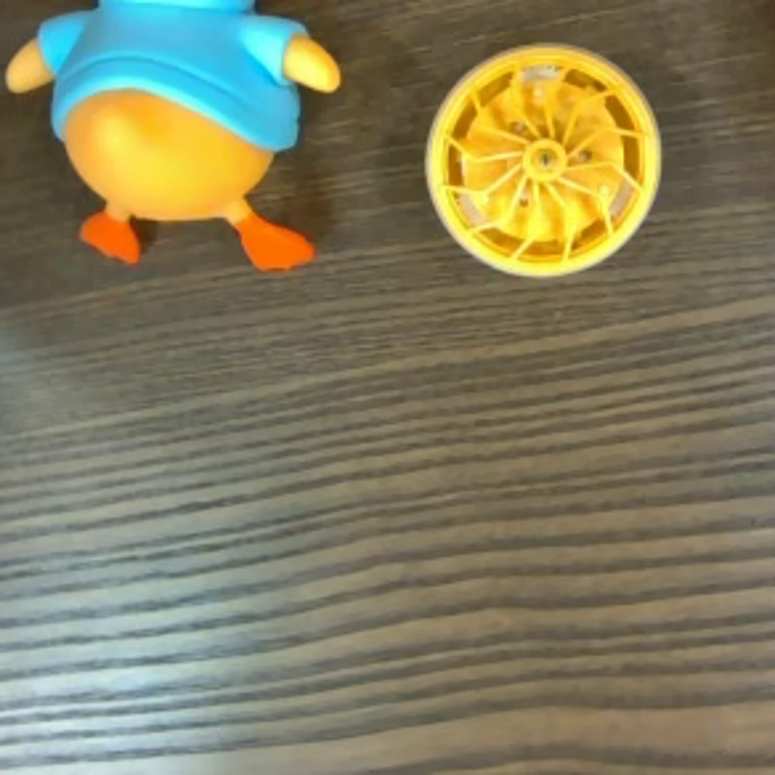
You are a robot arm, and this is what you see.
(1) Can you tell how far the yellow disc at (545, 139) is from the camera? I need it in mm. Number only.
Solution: 190
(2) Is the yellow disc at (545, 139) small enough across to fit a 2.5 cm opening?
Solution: Nope.
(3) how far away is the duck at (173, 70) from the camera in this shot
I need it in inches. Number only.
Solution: 7.1
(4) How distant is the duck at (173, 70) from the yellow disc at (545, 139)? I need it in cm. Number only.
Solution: 8.1
